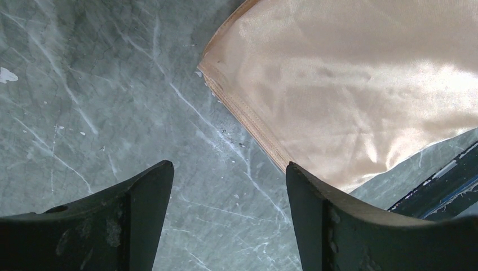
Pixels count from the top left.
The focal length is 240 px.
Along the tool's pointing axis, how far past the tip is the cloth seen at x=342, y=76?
0.101 metres
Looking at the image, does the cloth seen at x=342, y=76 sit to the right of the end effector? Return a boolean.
true
